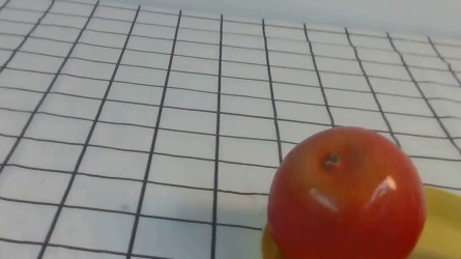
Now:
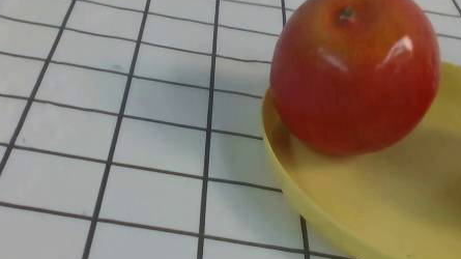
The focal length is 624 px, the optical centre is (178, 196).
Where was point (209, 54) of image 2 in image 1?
[211, 189]
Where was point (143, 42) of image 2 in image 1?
[149, 182]
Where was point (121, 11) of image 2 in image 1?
[129, 153]
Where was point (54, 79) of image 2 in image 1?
[67, 223]
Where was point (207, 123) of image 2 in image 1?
[211, 258]
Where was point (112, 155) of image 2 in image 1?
out of view
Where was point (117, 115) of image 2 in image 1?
[125, 255]
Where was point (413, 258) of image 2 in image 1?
out of view
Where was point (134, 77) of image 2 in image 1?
[141, 216]
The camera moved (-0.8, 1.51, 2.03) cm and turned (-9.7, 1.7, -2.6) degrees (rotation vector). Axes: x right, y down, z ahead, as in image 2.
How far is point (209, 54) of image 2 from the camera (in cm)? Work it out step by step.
Match in image 1: (211, 189)
Lens distortion: small
Corrected for the turn = (211, 189) rotated by (9.7, -1.7, 2.6) degrees = (196, 83)
Parallax in y = 83 - 54 = 29 px
Pixels from centre = 83 - 196 = -113 px
Depth = (focal length * move down - pixels from centre * move ahead) / parallax = (624 * 1.51 - (-113) * 2.03) / 29 = (942.24 - (-229.39)) / 29 = 1171.63 / 29 = 40.4 cm
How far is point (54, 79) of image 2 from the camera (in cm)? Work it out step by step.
Match in image 1: (67, 223)
Lens distortion: small
Corrected for the turn = (67, 223) rotated by (9.7, -1.7, 2.6) degrees = (48, 111)
Parallax in y = 111 - 79 = 32 px
Pixels from centre = 111 - 196 = -85 px
Depth = (focal length * move down - pixels from centre * move ahead) / parallax = (624 * 1.51 - (-85) * 2.03) / 32 = (942.24 - (-172.55)) / 32 = 1114.79 / 32 = 34.8 cm
